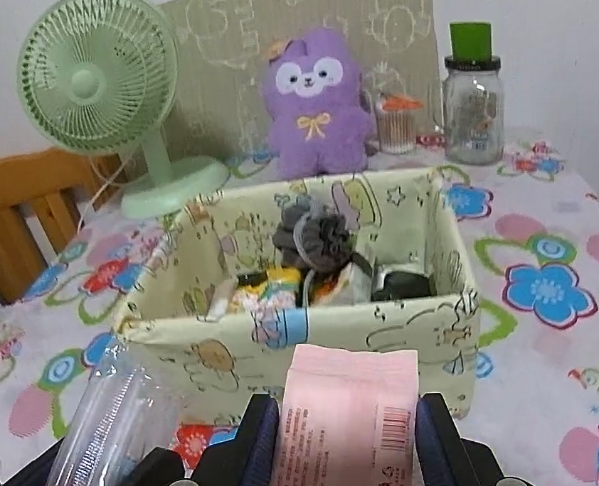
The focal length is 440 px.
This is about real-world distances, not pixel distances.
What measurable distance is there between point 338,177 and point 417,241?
0.081 meters

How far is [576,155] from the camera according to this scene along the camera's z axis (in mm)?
634

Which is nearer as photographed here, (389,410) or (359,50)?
(389,410)

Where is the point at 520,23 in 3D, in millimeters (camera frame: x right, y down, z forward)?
(319, -346, 544)

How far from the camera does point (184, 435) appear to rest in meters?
0.269

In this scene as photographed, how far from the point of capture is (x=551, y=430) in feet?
0.697

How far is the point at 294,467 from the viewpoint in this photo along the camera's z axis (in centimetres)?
10.4

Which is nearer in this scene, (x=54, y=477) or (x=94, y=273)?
(x=54, y=477)

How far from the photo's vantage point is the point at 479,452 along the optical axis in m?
0.083

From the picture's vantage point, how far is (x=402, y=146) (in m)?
0.604

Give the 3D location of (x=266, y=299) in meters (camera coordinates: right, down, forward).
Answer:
(-0.022, 0.037, 0.284)

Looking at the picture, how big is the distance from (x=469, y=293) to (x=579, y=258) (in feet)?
0.754

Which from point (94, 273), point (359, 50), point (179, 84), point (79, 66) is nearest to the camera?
point (79, 66)

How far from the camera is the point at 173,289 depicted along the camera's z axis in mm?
288

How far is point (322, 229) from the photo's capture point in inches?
11.31

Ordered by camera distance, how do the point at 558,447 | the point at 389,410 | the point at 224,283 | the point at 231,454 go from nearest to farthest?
the point at 231,454
the point at 389,410
the point at 558,447
the point at 224,283

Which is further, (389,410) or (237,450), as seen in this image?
(389,410)

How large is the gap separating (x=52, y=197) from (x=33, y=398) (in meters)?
0.558

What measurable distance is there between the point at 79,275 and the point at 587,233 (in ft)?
1.893

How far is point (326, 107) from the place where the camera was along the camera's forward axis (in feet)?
1.795

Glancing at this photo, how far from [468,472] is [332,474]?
4.0cm

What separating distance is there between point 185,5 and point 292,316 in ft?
1.957

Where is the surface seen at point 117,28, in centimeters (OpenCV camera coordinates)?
(-20.9, -24.6, 42.4)
